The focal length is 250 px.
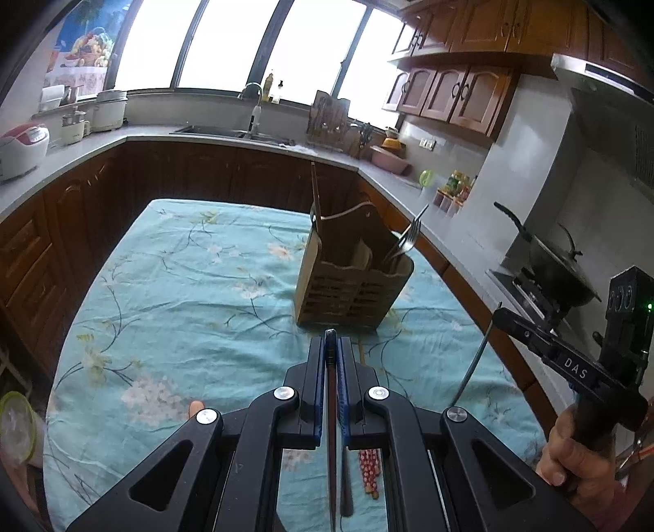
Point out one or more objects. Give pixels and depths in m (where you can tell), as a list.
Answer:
- thin dark utensil handle (331, 430)
- wok (552, 266)
- table (184, 287): 0.352 m
- wooden utensil caddy (352, 287): 0.351 m
- sink (229, 131)
- fork (407, 243): 0.377 m

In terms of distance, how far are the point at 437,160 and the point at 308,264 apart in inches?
64.57

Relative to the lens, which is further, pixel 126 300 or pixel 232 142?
pixel 232 142

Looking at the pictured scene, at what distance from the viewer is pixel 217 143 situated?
110.9 centimetres

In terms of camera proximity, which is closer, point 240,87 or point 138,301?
point 138,301

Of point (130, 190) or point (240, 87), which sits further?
point (240, 87)

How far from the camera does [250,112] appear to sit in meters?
1.493

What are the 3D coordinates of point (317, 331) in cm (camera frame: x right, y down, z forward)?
(-2.1, 7.8, 37.7)

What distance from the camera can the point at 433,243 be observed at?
0.809 m

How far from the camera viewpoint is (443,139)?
1.456 metres

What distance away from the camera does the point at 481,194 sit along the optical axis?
0.942 meters

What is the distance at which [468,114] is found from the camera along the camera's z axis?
3.018 feet

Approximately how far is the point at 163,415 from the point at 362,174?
141.6 centimetres

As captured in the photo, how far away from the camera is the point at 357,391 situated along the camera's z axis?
77 millimetres

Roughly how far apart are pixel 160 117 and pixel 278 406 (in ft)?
7.198

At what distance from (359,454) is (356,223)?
0.307m

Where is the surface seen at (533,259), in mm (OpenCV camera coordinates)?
(669, -69, 631)

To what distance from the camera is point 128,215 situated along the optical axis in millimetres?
1165
